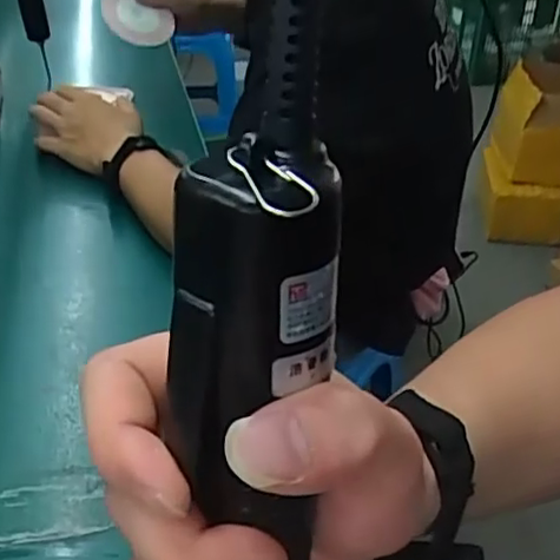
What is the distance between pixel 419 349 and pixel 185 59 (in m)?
2.046

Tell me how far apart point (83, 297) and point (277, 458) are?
0.503 metres

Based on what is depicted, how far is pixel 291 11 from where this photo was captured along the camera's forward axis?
15.3 centimetres

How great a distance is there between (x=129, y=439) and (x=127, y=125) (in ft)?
2.270

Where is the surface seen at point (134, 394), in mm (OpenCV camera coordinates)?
(-37, 29, 182)

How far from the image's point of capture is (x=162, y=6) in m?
1.019

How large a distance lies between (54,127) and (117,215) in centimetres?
16.4

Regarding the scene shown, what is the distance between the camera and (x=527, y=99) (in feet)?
6.775

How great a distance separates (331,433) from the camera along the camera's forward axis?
16.1 centimetres

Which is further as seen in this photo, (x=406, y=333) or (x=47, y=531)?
(x=406, y=333)

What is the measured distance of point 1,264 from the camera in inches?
26.52

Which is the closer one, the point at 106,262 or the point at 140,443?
the point at 140,443

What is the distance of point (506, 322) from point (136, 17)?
0.797 metres

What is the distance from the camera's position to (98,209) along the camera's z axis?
2.494ft

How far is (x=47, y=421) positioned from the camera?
502mm

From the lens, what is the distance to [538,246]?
2.303 meters

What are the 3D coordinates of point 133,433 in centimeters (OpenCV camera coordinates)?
(-3.6, 3.8, 17.6)

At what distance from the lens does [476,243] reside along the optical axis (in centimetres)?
227.7

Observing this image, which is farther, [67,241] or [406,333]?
[406,333]

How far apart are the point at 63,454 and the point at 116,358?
0.322m

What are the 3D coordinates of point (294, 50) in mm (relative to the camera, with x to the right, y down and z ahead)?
(3, -48, 155)

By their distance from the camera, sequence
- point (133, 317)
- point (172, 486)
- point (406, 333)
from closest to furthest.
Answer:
point (172, 486)
point (133, 317)
point (406, 333)

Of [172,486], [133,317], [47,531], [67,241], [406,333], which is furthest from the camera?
[406,333]
